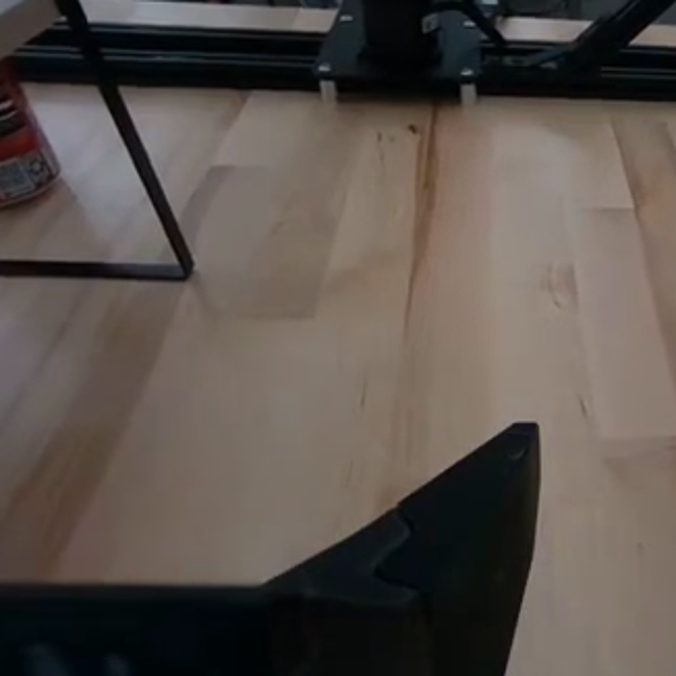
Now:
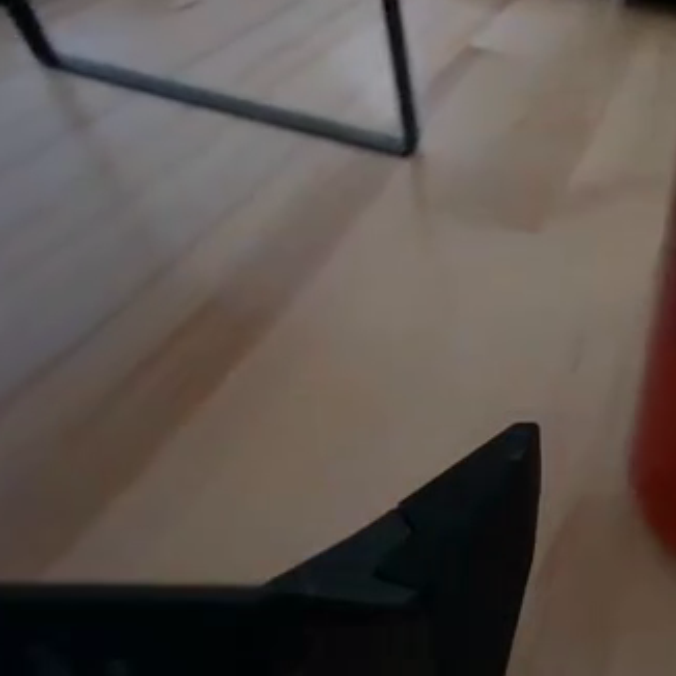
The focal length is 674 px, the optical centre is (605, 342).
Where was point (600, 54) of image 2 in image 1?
[329, 152]
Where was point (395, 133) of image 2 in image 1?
[171, 261]
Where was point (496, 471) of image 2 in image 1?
on the gripper
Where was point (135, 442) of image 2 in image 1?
[39, 555]
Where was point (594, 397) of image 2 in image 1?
[383, 423]
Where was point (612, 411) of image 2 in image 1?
[398, 429]
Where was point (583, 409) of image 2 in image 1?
[378, 433]
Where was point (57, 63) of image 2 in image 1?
out of view
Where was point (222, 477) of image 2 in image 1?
[123, 555]
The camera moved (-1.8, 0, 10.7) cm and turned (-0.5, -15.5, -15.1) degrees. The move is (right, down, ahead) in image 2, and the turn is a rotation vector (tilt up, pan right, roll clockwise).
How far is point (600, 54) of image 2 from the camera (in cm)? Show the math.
In image 1: (329, 152)
Lens distortion: small
Without the rotation = (329, 152) rotated by (0.5, 15.5, 15.1) degrees = (578, 118)
Parallax in y = 118 - 54 = 64 px
Pixels from centre = 118 - 342 = -224 px
Depth = (focal length * move down - pixels from centre * move ahead) / parallax = (674 * 0 - (-224) * 10.7) / 64 = (0 - (-2396.8)) / 64 = 2396.8 / 64 = 37.5 cm
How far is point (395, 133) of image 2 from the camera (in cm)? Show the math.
In image 1: (171, 261)
Lens distortion: small
Without the rotation = (171, 261) rotated by (0.5, 15.5, 15.1) degrees = (424, 189)
Parallax in y = 189 - 133 = 56 px
Pixels from centre = 189 - 342 = -153 px
Depth = (focal length * move down - pixels from centre * move ahead) / parallax = (674 * 0 - (-153) * 10.7) / 56 = (0 - (-1637.1)) / 56 = 1637.1 / 56 = 29.2 cm
